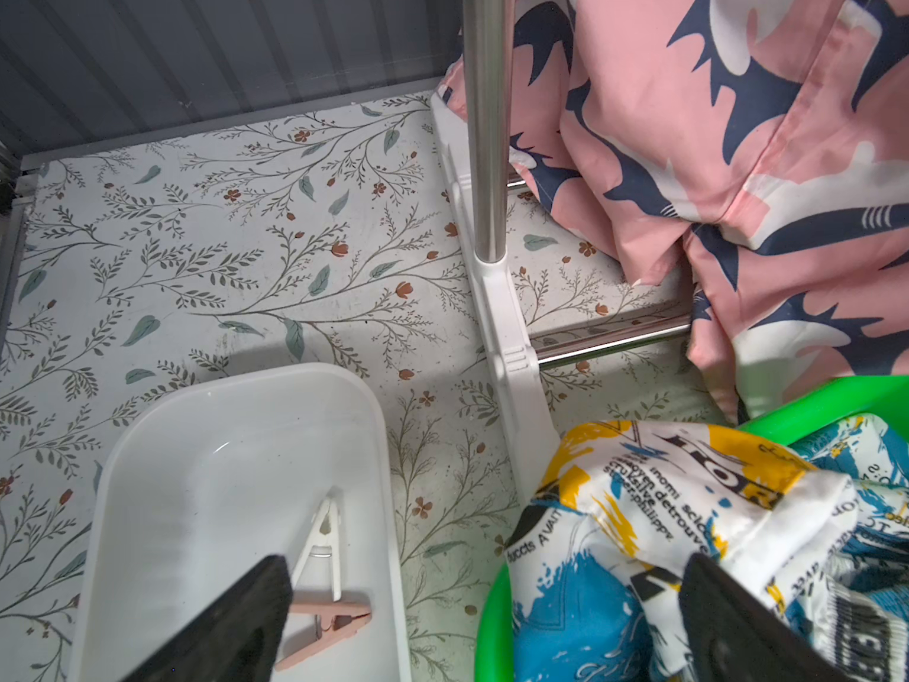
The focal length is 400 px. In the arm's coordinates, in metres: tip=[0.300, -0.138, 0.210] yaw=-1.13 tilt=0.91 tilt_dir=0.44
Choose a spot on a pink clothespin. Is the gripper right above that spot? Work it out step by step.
Pink clothespin: at (347, 617)
Going straight down, the gripper lands at: (483, 559)
Offset right in the picture ≈ -0.086 m
Offset up in the picture ≈ -0.030 m
Picture right, in the arm's axes = (cos(yaw), sin(yaw)) = (cos(-1.13), sin(-1.13)) = (0.427, -0.904)
Picture up, in the arm's axes = (-sin(yaw), cos(yaw)) = (0.904, 0.427)
Move = offset right × picture right + offset up × picture up = -0.086 × (0.427, -0.904) + (-0.030) × (0.904, 0.427) = (-0.064, 0.065) m
New position = tip + move = (0.300, -0.138) + (-0.064, 0.065) = (0.236, -0.073) m
Length of the move = √((-0.064)² + 0.065²) = 0.091 m
Lined up (within 0.02 m)? 0.091 ≥ 0.02, so no
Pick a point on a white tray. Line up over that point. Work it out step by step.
White tray: at (220, 474)
Going straight down, the gripper lands at: (483, 559)
Offset right in the picture ≈ -0.190 m
Offset up in the picture ≈ 0.053 m
Picture right, in the arm's axes = (cos(yaw), sin(yaw)) = (cos(-1.13), sin(-1.13)) = (0.427, -0.904)
Picture up, in the arm's axes = (-sin(yaw), cos(yaw)) = (0.904, 0.427)
Move = offset right × picture right + offset up × picture up = -0.190 × (0.427, -0.904) + 0.053 × (0.904, 0.427) = (-0.033, 0.194) m
New position = tip + move = (0.300, -0.138) + (-0.033, 0.194) = (0.267, 0.056) m
Length of the move = √((-0.033)² + 0.194²) = 0.197 m
Lined up before moving (within 0.02 m)? 0.197 ≥ 0.02, so no
